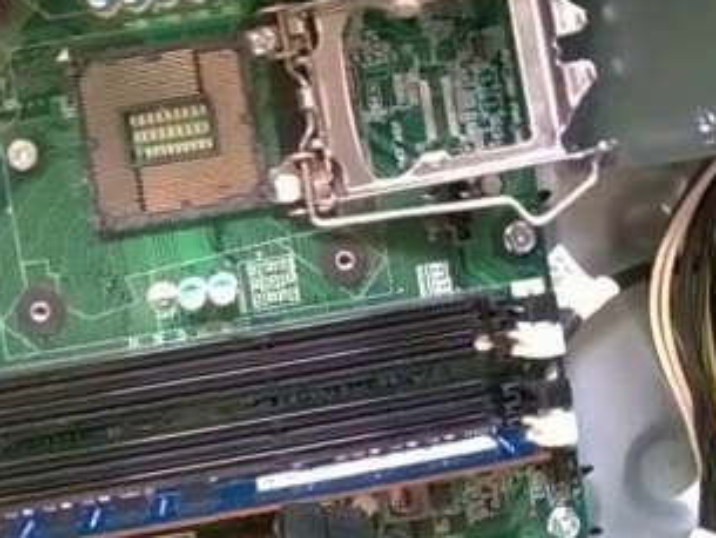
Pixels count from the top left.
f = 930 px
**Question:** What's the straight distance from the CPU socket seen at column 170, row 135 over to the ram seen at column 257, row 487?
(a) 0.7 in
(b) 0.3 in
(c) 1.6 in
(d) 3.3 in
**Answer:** d

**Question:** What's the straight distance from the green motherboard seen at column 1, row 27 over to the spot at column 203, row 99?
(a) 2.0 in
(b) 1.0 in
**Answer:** a

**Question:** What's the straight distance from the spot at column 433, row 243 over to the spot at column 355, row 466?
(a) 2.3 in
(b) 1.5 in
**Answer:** a

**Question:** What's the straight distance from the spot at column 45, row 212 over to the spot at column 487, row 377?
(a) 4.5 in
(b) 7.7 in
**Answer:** a

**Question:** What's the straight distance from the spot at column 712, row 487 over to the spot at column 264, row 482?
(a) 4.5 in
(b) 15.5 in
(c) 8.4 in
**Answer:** a

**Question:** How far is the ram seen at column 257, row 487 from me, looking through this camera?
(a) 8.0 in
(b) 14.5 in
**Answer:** a

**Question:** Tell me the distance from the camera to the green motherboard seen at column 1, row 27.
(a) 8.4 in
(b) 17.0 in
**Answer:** a

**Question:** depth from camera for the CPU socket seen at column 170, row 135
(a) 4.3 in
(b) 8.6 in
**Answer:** b

